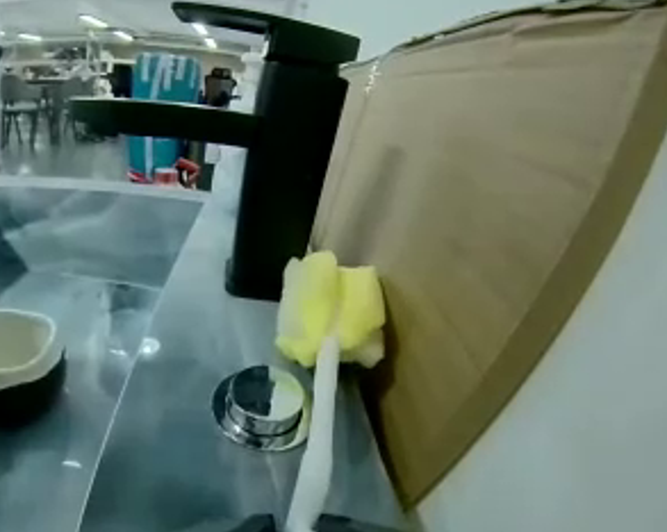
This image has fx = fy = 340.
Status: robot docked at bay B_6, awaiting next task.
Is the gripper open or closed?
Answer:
The gripper looks closed, holding the white handle.
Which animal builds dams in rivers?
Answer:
The beaver
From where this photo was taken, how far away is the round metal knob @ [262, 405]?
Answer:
13.9 cm
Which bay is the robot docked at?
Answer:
The robot is docked at bay B_6.
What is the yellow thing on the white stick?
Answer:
A sponge cleaning brush
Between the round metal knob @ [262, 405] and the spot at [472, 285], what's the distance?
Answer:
10.5 cm
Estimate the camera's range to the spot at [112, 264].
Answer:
41.8 cm
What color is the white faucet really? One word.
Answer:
Black
